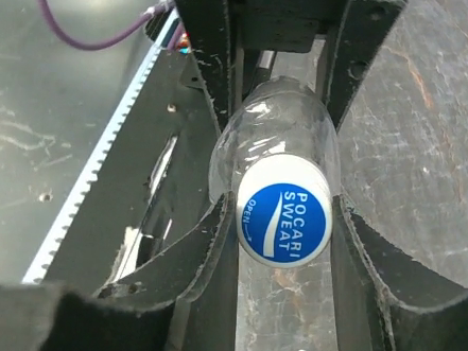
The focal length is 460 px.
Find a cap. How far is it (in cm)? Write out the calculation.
Position in the image: (283, 198)
Edge pixels: (283, 154), (283, 267)
Apparent size = 267 - 154 = 113 px
True size ~ 3.6 cm
Depth = focal length * true size / apparent size = 460 * 3.6 / 113 = 14.7 cm
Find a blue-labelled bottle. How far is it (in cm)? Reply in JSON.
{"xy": [274, 158], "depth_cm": 15.1}
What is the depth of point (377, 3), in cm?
16.3
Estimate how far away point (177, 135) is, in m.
0.416
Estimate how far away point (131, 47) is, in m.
0.485
